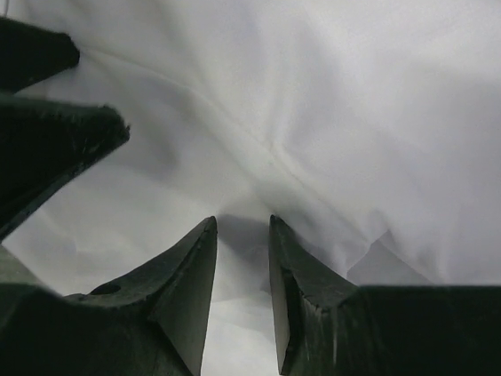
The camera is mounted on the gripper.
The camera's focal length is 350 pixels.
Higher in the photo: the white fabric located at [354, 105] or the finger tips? In the photo, the white fabric located at [354, 105] appears higher than the finger tips.
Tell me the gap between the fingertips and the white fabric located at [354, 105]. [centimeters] It measures 6.7 cm.
